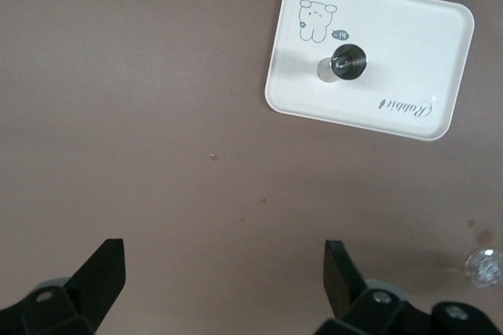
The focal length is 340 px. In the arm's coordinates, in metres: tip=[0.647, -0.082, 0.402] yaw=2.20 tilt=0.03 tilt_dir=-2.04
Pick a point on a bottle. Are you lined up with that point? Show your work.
Bottle: pixel (346, 62)
Going straight down, the gripper lands at: (242, 153)
Error right in the picture ~ 0.140 m
Error up in the picture ~ 0.132 m
Picture right, in the arm's axes = (cos(yaw), sin(yaw)) = (cos(2.20), sin(2.20)) = (-0.589, 0.808)
Picture up, in the arm's axes = (-sin(yaw), cos(yaw)) = (-0.808, -0.589)
Move = error right * picture right + error up * picture up = 0.140 * (-0.589, 0.808) + 0.132 * (-0.808, -0.589) = (-0.189, 0.035) m
Target = tip + move = (0.647, -0.082) + (-0.189, 0.035) = (0.458, -0.047) m
Length of the move = sqrt((-0.189)**2 + 0.035**2) = 0.192 m
Lined up (within 0.02 m)? 0.192 >= 0.02, so no
